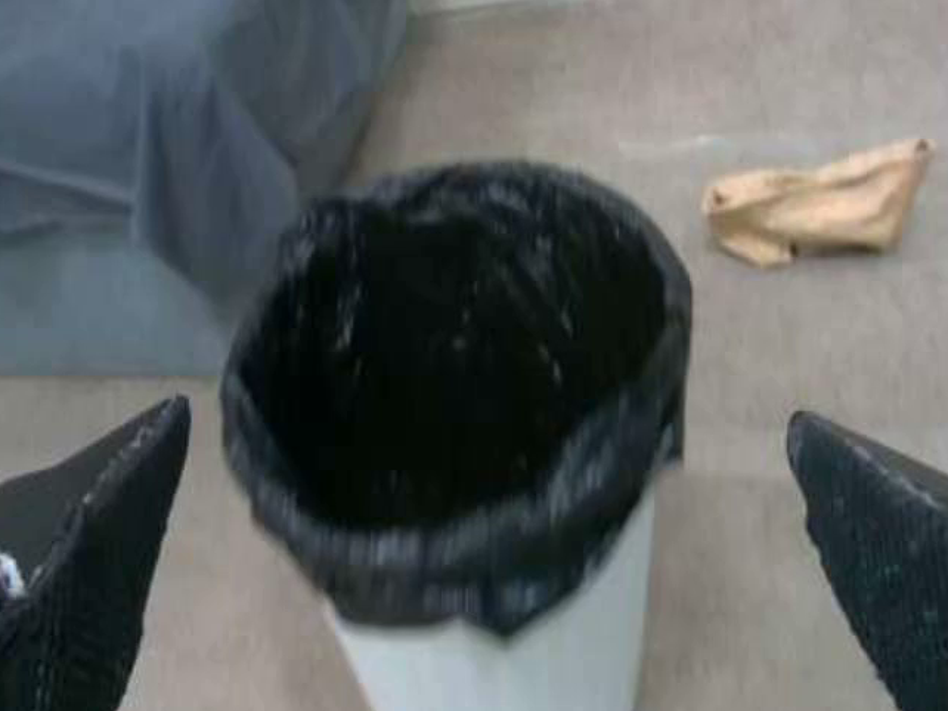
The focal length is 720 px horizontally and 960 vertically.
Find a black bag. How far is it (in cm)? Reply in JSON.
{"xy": [452, 392], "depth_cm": 53.5}
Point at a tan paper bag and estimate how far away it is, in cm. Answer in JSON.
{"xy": [773, 215], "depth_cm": 72.6}
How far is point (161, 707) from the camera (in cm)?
60.6
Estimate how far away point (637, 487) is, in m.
0.30
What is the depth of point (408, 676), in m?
0.37
